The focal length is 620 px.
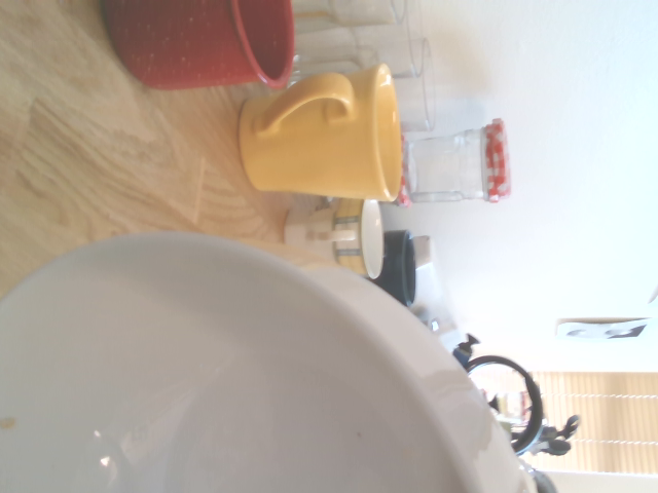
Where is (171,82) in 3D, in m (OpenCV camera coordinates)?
(-0.089, -0.089, 0.351)

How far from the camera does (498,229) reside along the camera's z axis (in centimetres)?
84.4

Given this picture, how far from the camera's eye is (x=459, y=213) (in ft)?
2.72

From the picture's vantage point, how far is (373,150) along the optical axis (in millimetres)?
442

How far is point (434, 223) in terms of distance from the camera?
2.791ft

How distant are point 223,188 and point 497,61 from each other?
0.35m

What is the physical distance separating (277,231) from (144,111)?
0.21 m

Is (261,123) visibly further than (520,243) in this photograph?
No

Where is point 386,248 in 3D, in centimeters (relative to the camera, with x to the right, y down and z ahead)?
(5.8, 0.6, 64.9)

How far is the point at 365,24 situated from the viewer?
53.7 centimetres

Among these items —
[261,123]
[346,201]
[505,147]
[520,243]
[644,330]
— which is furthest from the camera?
[644,330]

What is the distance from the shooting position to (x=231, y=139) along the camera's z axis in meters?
0.47

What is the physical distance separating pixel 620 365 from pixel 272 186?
2.675ft

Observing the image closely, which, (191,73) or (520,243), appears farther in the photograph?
(520,243)

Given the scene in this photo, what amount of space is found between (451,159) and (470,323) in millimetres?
440

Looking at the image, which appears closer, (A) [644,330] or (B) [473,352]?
(A) [644,330]

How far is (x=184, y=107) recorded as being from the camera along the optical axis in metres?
0.41

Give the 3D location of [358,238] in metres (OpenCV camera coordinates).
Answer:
(0.024, -0.003, 0.535)

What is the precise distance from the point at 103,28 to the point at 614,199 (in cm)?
65.2

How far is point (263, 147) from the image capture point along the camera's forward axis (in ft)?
1.56

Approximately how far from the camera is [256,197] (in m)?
0.51

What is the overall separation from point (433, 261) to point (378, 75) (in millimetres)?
342

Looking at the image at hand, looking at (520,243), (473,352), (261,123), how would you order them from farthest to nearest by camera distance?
(473,352), (520,243), (261,123)
